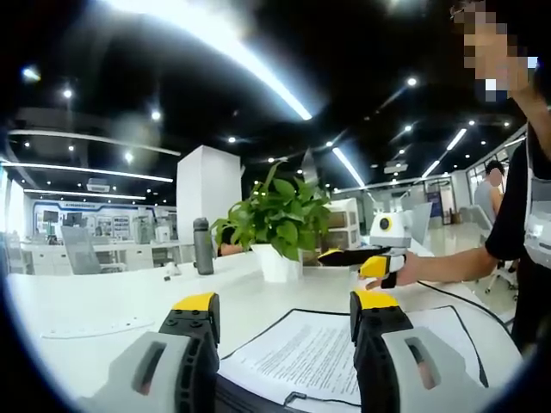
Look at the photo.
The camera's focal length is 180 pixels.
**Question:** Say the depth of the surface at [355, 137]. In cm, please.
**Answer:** 350.7 cm, roughly.

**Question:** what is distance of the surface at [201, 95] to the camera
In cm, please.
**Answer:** 212.2 cm or so.

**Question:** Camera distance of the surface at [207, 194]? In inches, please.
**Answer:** Roughly 125.2 in.

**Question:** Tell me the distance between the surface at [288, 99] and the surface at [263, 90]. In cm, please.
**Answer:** Just about 47.3 cm.

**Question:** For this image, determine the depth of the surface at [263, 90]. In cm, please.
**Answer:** That's 227.4 cm.

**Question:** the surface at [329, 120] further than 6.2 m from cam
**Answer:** no

